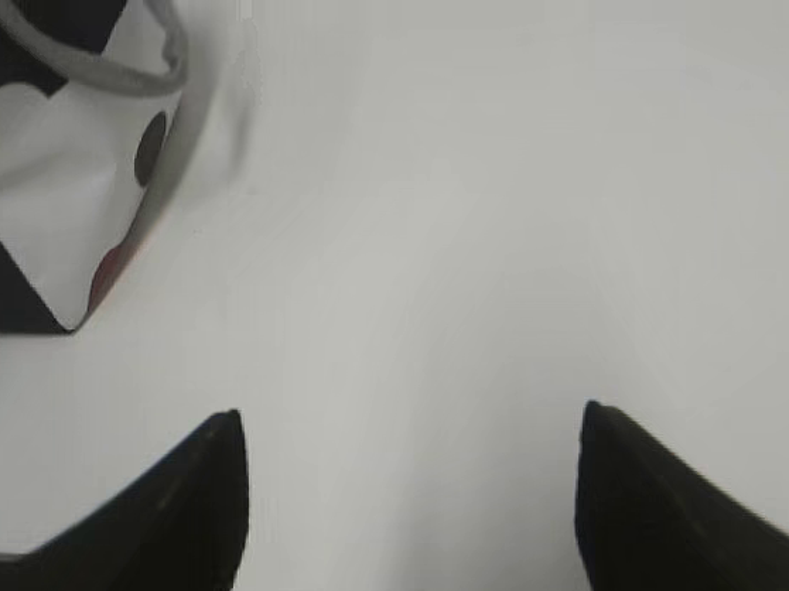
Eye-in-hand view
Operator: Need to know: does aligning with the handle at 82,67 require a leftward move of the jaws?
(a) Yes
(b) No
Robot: a
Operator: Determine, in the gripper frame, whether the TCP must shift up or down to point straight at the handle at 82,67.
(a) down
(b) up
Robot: b
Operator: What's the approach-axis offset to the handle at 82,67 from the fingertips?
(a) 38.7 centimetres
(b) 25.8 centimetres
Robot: b
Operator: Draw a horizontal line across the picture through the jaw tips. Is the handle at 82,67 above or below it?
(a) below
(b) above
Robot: b
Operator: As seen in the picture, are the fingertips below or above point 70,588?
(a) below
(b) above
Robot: b
